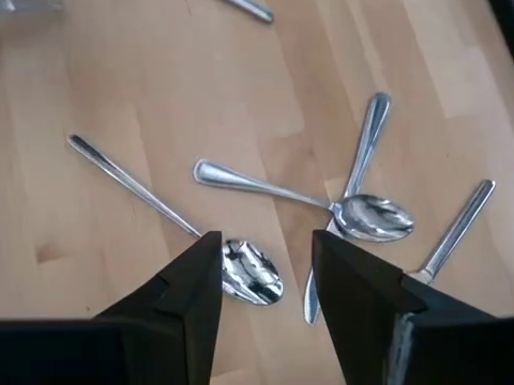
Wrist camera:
Query: What's the z-distance of the slim shiny utensil located at (477, 198) from the camera? I need it in m.
Result: 0.316
Query: what's the side-to-side gap from the fingers to the slim shiny utensil located at (477, 198)
I need it in m. Count right as positive.
Result: 0.212
Query: from the fingertips, is the spoon located at (251, 278) under 0.08 metres away
Result: no
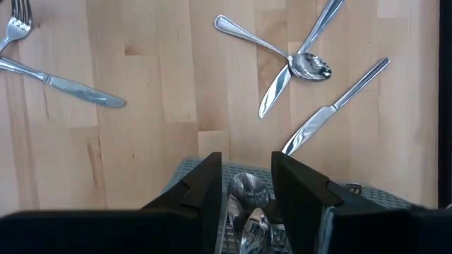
Query: What's the z-distance of the fork located at (21, 21) from the camera? I need it in m.
Result: 0.305
Query: what's the side-to-side gap from the fingers to the fork located at (21, 21)
I need it in m. Use signs: + is right.
Result: -0.283
Query: from the fingertips, is the spoon located at (308, 67) under 0.12 metres away
Result: no
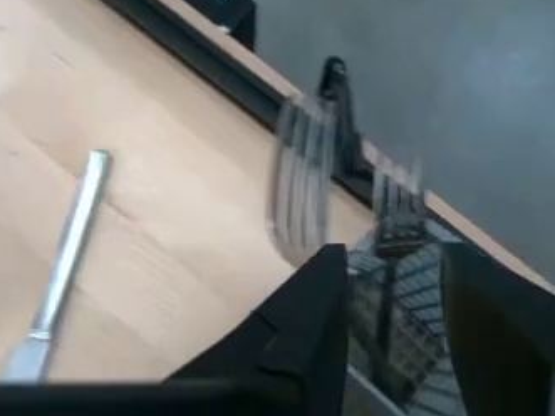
Query: What's the z-distance of the knife located at (29, 359) from the camera? I need it in m.
Result: 0.303
Query: what's the side-to-side gap from the fingers to the knife located at (29, 359)
I need it in m. Count right as positive.
Result: -0.185
